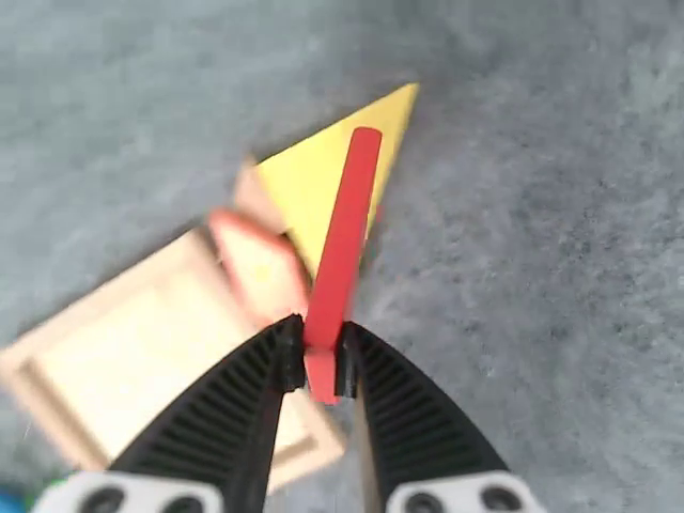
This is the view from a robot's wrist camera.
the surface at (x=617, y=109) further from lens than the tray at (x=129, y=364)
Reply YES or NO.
NO
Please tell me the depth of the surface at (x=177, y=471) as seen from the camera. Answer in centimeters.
roughly 8.0 centimeters
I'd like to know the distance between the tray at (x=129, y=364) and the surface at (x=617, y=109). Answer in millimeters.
roughly 242 millimeters
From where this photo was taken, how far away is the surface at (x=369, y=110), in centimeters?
roughly 19.6 centimeters
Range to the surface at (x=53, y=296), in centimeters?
roughly 23.9 centimeters
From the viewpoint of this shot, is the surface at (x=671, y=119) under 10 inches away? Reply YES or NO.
YES
